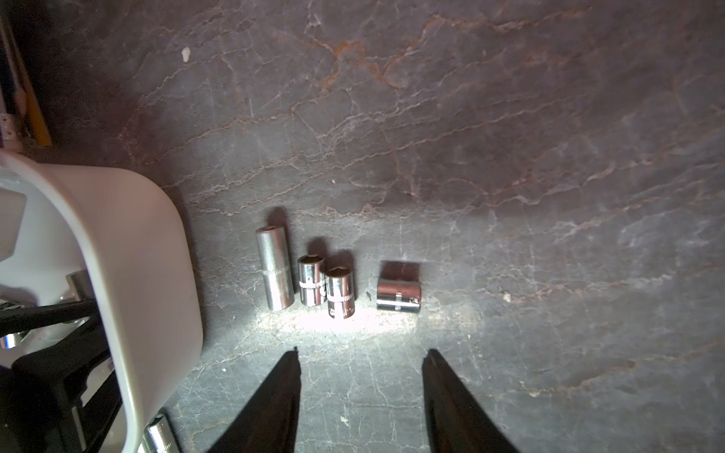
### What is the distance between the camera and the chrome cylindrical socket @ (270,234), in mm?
About 149 millimetres from the camera.

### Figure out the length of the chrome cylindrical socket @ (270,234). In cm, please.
Somewhere around 4.9 centimetres.

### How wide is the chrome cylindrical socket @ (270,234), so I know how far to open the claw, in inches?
0.6 inches or so.

